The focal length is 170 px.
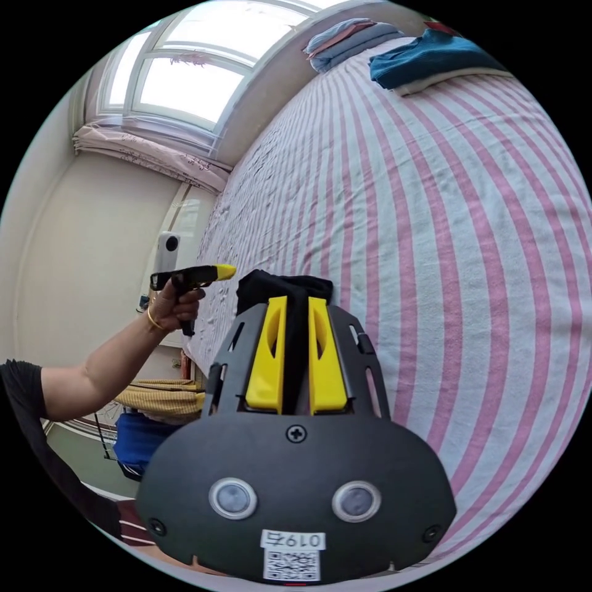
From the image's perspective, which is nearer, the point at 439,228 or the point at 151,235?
the point at 439,228

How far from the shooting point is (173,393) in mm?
1011

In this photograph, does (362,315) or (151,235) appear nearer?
(362,315)

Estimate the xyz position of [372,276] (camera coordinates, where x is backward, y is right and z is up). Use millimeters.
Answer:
(-218, 104, 33)

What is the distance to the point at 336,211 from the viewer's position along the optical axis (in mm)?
303

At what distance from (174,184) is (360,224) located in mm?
3345

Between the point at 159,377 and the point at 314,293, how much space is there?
286.8 cm

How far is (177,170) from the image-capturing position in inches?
72.80

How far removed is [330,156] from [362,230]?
28.2 cm

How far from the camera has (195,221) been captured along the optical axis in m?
2.320

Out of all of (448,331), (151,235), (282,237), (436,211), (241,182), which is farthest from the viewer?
(151,235)

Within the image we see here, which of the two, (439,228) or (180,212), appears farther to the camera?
(180,212)

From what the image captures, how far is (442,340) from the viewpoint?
13.4 centimetres

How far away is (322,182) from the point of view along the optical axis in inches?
13.98

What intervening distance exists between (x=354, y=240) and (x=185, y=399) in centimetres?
148.1

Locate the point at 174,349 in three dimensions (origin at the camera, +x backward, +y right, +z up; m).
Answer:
(-2.106, -1.767, -0.701)

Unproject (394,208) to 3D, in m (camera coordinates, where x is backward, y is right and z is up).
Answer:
(-0.200, 0.141, 0.131)

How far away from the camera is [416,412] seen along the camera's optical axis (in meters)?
0.137

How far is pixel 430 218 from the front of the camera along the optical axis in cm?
15.8

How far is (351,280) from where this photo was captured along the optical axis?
249 millimetres

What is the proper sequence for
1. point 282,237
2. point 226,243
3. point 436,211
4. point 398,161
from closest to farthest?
point 436,211, point 398,161, point 282,237, point 226,243

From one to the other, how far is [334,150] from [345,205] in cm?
21.6

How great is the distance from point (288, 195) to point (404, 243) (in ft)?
1.429
